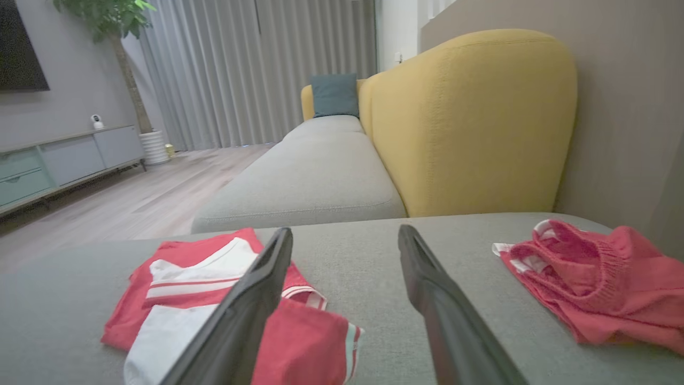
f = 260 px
How far are pixel (251, 61) and pixel (476, 248) from each other, in cm?
The 3D distance between pixel (251, 61) and pixel (476, 248) comes to 384.1 centimeters.
Could you tell me how far apart pixel (212, 116) and pixel (441, 116) really are, in cm?
The vector from pixel (212, 116) to pixel (441, 116) has a length of 387.6 centimeters.
In this picture, how far from the camera is pixel (277, 245), in cm?
The range from the camera to pixel (277, 245) is 9.6 centimeters.
Distance of pixel (476, 248) from the lens, in cm?
The scene depth at pixel (476, 248) is 35.3 centimeters.
Ranking pixel (234, 220) and pixel (251, 61) by distance from the camera, which comes out farther?
Checking pixel (234, 220) against pixel (251, 61), the farther from the camera turns out to be pixel (251, 61).
Depth-wise, pixel (441, 116) or pixel (212, 116): which comes first?
Comparing pixel (441, 116) with pixel (212, 116), the nearer to the camera is pixel (441, 116).
